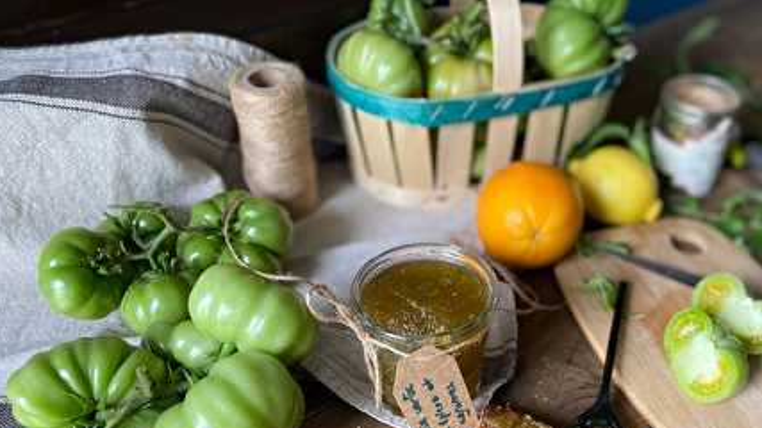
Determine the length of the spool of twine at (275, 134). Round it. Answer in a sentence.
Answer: It measures roughly 4 in.
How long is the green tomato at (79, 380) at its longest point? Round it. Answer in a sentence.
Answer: I make the green tomato at (79, 380) about 4 in.
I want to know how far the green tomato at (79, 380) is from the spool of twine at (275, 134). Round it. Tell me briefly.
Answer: Just about 9 in.
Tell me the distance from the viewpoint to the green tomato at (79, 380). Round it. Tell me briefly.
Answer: Estimated at 27 in.
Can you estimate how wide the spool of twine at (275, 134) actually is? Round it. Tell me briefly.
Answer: Around 2 in, I'd say.
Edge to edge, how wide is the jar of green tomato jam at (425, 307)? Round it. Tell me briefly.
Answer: Just about 3 in.
